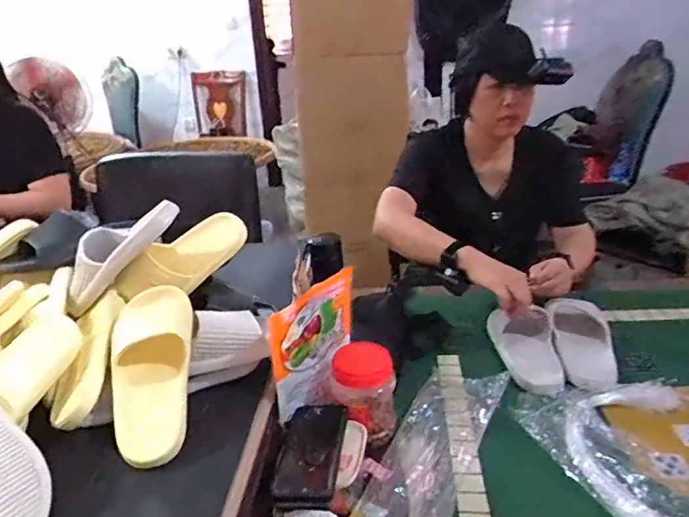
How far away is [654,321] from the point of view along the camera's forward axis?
102.3 centimetres

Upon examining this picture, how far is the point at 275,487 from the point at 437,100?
2.276 metres

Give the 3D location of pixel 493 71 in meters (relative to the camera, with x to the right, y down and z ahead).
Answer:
(0.312, -0.392, 1.094)

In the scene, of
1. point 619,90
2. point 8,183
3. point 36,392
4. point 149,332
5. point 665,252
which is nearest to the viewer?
point 36,392

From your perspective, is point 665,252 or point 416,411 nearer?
point 416,411

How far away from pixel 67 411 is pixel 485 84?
1.001m

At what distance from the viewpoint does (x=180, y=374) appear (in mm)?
686

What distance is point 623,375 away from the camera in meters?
0.893

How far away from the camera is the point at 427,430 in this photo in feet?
2.443

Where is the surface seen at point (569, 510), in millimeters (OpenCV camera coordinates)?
(277, 310, 642)

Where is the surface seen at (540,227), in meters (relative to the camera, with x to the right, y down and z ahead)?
(0.504, -0.080, 1.342)

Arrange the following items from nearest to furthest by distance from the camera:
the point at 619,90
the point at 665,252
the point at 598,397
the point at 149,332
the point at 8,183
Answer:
the point at 149,332, the point at 598,397, the point at 8,183, the point at 665,252, the point at 619,90

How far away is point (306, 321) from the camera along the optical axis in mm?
741

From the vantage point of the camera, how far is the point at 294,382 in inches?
29.66

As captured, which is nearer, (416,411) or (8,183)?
(416,411)

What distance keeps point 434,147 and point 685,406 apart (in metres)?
0.725

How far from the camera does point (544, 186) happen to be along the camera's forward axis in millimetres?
1288

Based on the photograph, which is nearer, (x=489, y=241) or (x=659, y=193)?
(x=489, y=241)

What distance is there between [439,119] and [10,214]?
6.507ft

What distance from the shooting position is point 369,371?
740mm

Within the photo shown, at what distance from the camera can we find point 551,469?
69.6 centimetres

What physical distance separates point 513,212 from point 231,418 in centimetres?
93.5

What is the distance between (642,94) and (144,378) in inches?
101.60
